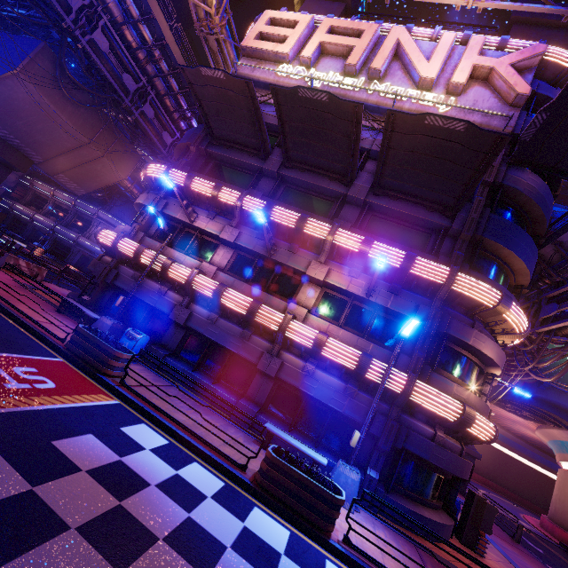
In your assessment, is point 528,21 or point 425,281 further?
point 528,21

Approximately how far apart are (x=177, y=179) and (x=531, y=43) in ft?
64.4

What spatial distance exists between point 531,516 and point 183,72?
235ft

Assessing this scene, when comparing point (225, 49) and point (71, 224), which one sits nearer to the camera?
point (225, 49)

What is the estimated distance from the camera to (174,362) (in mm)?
12938

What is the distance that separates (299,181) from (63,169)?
22.3 metres

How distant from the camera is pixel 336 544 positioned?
21.5ft

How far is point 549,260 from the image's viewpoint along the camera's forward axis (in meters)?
16.5

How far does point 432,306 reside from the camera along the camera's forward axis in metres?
11.7

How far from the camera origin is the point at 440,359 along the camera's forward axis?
11930mm

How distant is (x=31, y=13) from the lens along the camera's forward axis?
99.8 feet

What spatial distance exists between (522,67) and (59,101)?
28.4 m

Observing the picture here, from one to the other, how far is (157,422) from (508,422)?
64706 millimetres

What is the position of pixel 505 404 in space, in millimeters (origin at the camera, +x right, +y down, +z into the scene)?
(26534, 14410, 34031)

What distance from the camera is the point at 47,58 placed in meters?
18.9

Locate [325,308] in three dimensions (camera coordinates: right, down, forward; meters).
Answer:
(1.94, 1.15, 13.33)

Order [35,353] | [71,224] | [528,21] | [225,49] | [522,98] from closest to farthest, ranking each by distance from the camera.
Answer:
[35,353]
[522,98]
[528,21]
[225,49]
[71,224]

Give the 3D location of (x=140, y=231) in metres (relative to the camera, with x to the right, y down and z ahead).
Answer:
(-7.96, -2.93, 15.77)

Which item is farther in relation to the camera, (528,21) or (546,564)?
(528,21)

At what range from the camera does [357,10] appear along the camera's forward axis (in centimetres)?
2347

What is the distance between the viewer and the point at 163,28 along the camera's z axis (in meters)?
19.5

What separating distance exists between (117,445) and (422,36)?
23.3 metres

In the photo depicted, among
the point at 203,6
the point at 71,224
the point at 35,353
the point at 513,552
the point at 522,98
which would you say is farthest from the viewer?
the point at 71,224
